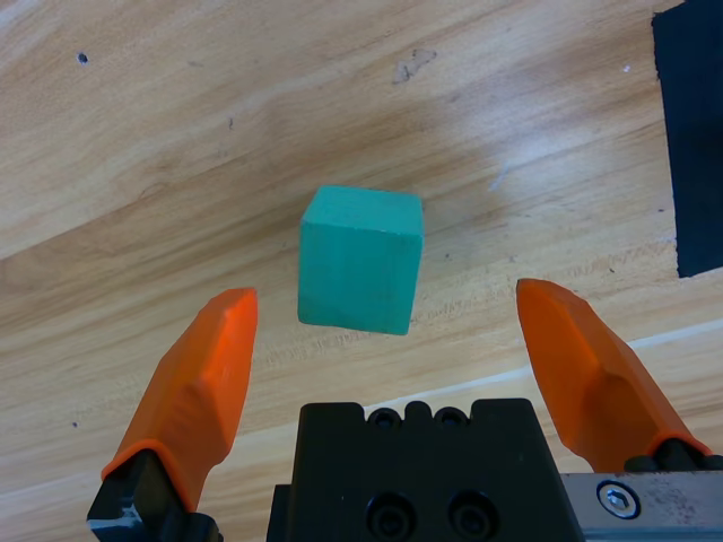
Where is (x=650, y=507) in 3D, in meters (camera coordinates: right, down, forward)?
(0.042, 0.034, 0.064)

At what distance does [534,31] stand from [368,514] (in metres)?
0.154

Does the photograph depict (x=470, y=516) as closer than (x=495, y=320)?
Yes

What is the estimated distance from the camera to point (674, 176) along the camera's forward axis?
166 millimetres

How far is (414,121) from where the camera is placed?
164 mm

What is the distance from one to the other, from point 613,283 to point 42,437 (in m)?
0.328

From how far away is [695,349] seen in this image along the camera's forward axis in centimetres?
20.1

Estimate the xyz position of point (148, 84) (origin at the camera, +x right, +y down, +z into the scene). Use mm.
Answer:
(-80, -72, 166)

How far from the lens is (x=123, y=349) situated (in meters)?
0.230

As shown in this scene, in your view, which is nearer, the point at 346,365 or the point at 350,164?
the point at 350,164

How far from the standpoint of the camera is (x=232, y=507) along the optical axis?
28.6 cm

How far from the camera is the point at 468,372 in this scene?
0.714ft

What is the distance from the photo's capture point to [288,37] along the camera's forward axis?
15.5 cm

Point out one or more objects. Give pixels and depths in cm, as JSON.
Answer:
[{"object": "black tape", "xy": [693, 136], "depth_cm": 15.8}, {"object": "green cube", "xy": [362, 258], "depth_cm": 14.8}]

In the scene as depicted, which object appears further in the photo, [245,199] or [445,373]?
[445,373]

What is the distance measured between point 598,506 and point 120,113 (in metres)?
0.194

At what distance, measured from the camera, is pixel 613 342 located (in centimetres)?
9.8

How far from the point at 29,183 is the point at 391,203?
0.156 metres
